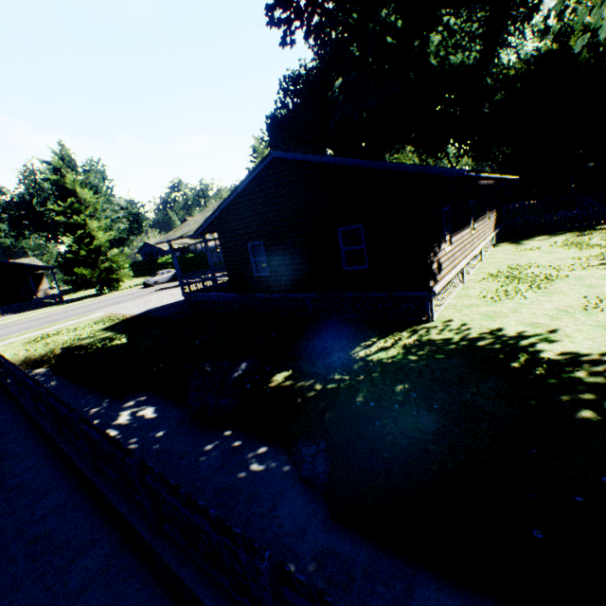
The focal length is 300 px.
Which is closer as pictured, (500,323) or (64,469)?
(64,469)

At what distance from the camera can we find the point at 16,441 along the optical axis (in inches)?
375

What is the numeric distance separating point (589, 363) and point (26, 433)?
622 inches

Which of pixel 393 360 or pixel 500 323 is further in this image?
pixel 500 323

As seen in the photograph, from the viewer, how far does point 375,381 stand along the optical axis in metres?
7.27

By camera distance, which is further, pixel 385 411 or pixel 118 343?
pixel 118 343

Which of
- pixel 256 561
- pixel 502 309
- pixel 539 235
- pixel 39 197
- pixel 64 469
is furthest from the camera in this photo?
pixel 39 197

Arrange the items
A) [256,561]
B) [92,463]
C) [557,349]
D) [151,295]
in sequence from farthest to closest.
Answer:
1. [151,295]
2. [557,349]
3. [92,463]
4. [256,561]

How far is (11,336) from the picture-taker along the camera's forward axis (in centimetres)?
2147

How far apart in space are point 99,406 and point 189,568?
361 inches

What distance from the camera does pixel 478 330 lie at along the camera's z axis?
889 centimetres

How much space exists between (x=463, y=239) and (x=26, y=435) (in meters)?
18.0

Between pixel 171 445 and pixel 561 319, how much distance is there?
11.3 meters

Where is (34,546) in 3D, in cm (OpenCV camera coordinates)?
(-505, 459, 570)

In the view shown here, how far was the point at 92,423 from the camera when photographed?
5168 millimetres

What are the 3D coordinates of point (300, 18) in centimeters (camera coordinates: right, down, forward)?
(-6, -674, 718)

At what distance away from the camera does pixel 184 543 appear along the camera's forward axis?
12.6 feet

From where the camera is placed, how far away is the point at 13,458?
865cm

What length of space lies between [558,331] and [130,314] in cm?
2376

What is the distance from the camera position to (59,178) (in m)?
34.8

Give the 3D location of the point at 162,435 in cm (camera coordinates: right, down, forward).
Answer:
(-392, 368, 844)

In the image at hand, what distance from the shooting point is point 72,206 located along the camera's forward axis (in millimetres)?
37094

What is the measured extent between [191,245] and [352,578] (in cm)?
6330
